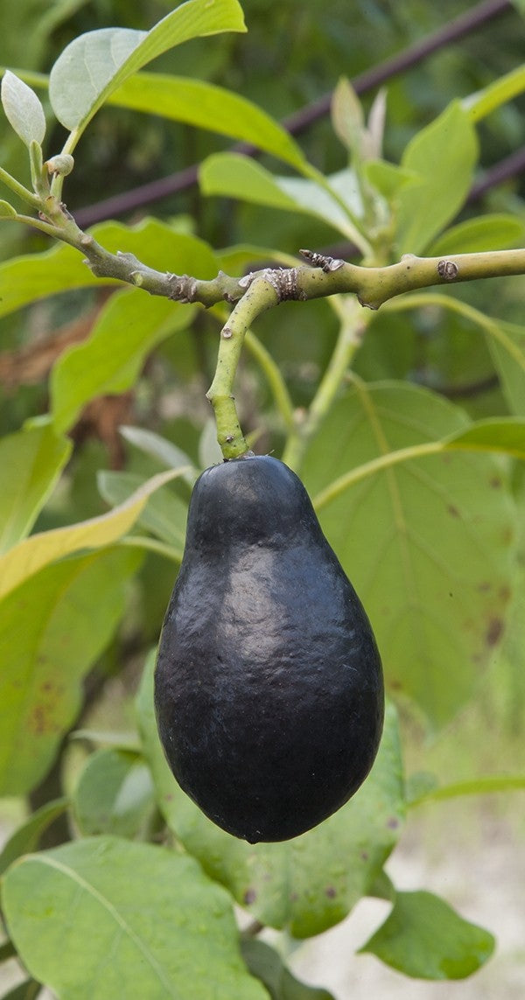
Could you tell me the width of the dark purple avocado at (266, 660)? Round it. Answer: Looks like 8 cm.
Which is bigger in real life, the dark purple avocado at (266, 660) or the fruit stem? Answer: Going with the dark purple avocado.
